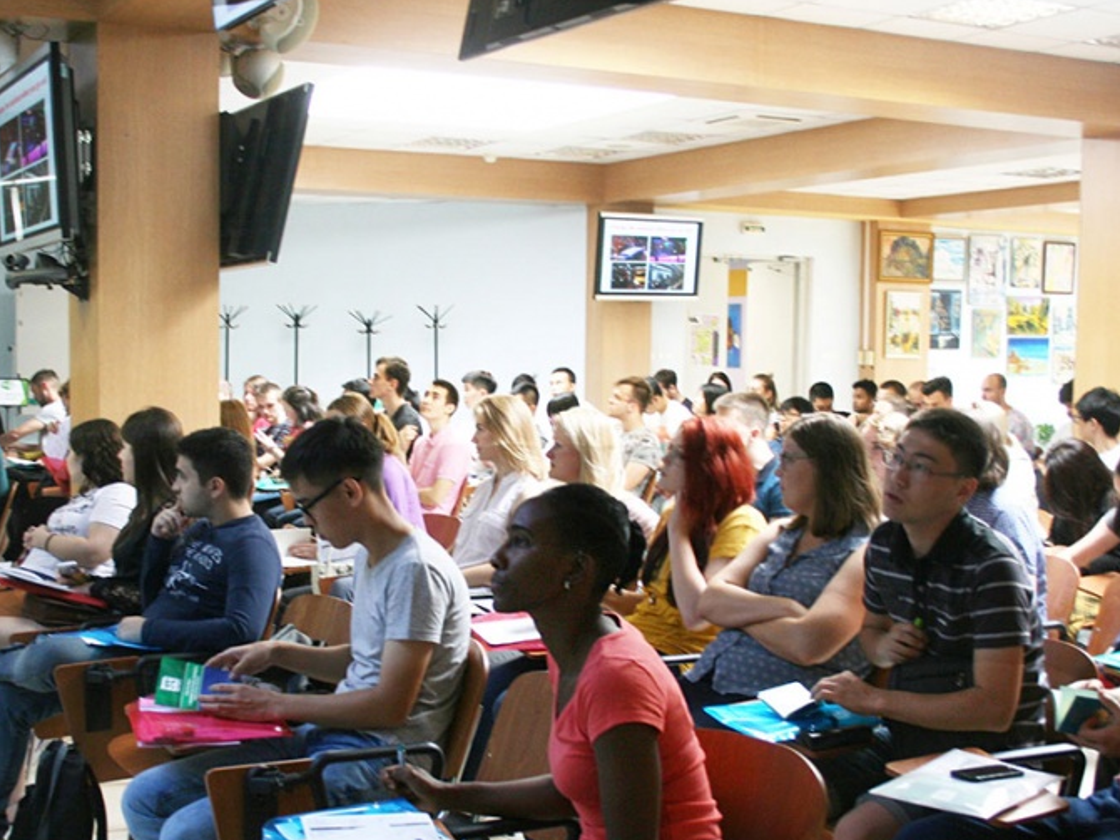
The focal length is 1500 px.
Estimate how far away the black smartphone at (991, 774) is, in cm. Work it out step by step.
Edges: (951, 777), (1021, 770)
True size across the line of sight ≈ 12.4 cm
Apparent size = √((1021 − 951)² + (777 − 770)²) = 70 px
Distance = focal length × true size / apparent size = 1500 × 12.4 / 70 = 265.7 cm
